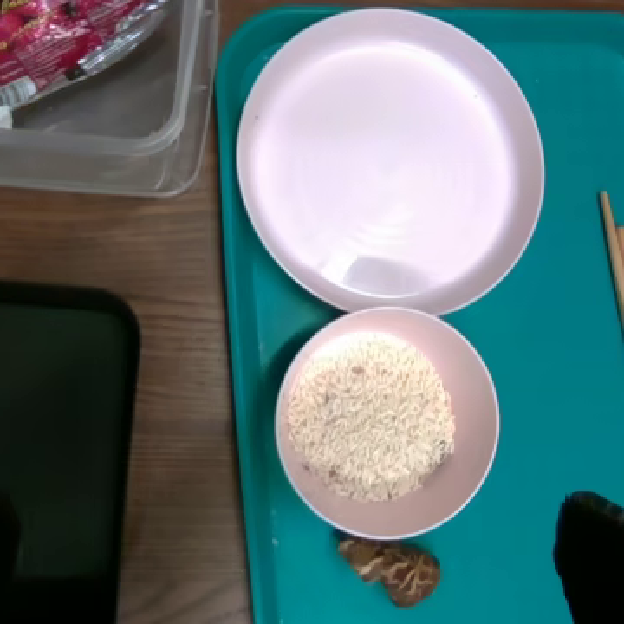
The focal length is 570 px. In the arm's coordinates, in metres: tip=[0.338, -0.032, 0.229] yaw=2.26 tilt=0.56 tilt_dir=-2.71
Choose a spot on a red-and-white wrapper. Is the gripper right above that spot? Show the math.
Red-and-white wrapper: pixel (54, 35)
Spot straight below the gripper: (222, 405)
Gap right in the image ≈ -0.090 m
Gap up in the image ≈ 0.191 m
Image right, in the arm's axes = (cos(yaw), sin(yaw)) = (cos(2.26), sin(2.26)) = (-0.636, 0.772)
Image up, in the arm's axes = (-sin(yaw), cos(yaw)) = (-0.772, -0.636)
Move = gap right × image right + gap up × image up = -0.090 × (-0.636, 0.772) + 0.191 × (-0.772, -0.636) = (-0.090, -0.191) m
New position = tip + move = (0.338, -0.032) + (-0.090, -0.191) = (0.248, -0.223) m
Distance to move = √((-0.090)² + (-0.191)²) = 0.211 m
Lined up (within 0.02 m)? 0.211 ≥ 0.02, so no
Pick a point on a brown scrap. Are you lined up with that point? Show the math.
Brown scrap: pixel (392, 569)
Spot straight below the gripper: (222, 405)
Gap right in the image ≈ 0.092 m
Gap up in the image ≈ -0.086 m
Image right, in the arm's axes = (cos(yaw), sin(yaw)) = (cos(2.26), sin(2.26)) = (-0.636, 0.772)
Image up, in the arm's axes = (-sin(yaw), cos(yaw)) = (-0.772, -0.636)
Move = gap right × image right + gap up × image up = 0.092 × (-0.636, 0.772) + (-0.086) × (-0.772, -0.636) = (0.008, 0.126) m
New position = tip + move = (0.338, -0.032) + (0.008, 0.126) = (0.346, 0.094) m
Distance to move = √(0.008² + 0.126²) = 0.126 m
Lined up (within 0.02 m)? 0.126 ≥ 0.02, so no
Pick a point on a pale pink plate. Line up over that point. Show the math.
Pale pink plate: pixel (389, 156)
Spot straight below the gripper: (222, 405)
Gap right in the image ≈ 0.100 m
Gap up in the image ≈ 0.152 m
Image right, in the arm's axes = (cos(yaw), sin(yaw)) = (cos(2.26), sin(2.26)) = (-0.636, 0.772)
Image up, in the arm's axes = (-sin(yaw), cos(yaw)) = (-0.772, -0.636)
Move = gap right × image right + gap up × image up = 0.100 × (-0.636, 0.772) + 0.152 × (-0.772, -0.636) = (-0.181, -0.019) m
New position = tip + move = (0.338, -0.032) + (-0.181, -0.019) = (0.157, -0.051) m
Distance to move = √((-0.181)² + (-0.019)²) = 0.182 m
Lined up to begin with (within 0.02 m)? 0.182 ≥ 0.02, so no
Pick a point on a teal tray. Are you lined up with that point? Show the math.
Teal tray: pixel (548, 260)
Spot straight below the gripper: (222, 405)
Gap right in the image ≈ 0.210 m
Gap up in the image ≈ 0.093 m
Image right, in the arm's axes = (cos(yaw), sin(yaw)) = (cos(2.26), sin(2.26)) = (-0.636, 0.772)
Image up, in the arm's axes = (-sin(yaw), cos(yaw)) = (-0.772, -0.636)
Move = gap right × image right + gap up × image up = 0.210 × (-0.636, 0.772) + 0.093 × (-0.772, -0.636) = (-0.205, 0.103) m
New position = tip + move = (0.338, -0.032) + (-0.205, 0.103) = (0.133, 0.071) m
Distance to move = √((-0.205)² + 0.103²) = 0.229 m
Lined up (within 0.02 m)? 0.229 ≥ 0.02, so no
